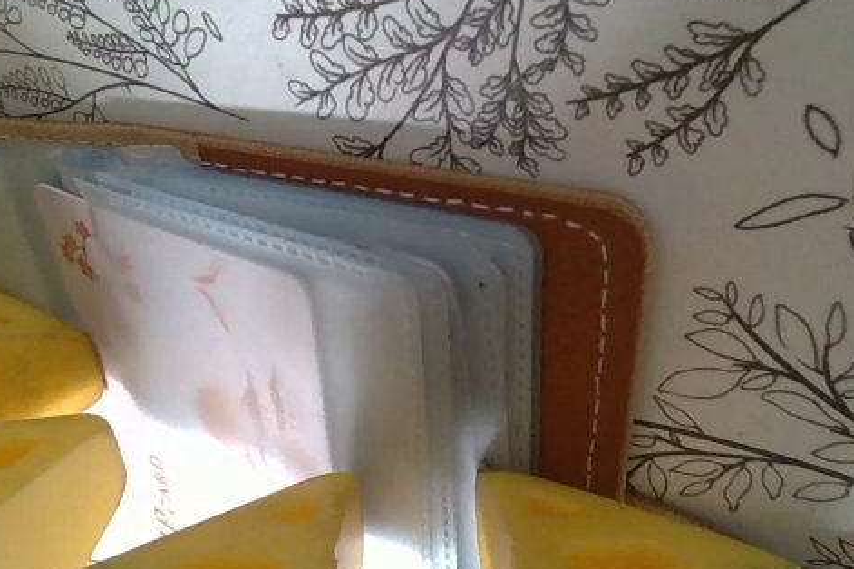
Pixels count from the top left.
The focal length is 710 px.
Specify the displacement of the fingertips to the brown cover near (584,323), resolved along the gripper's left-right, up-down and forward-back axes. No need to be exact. Right 0.02 m; up 0.03 m; back 0.00 m
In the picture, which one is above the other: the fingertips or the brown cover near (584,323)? The brown cover near (584,323)
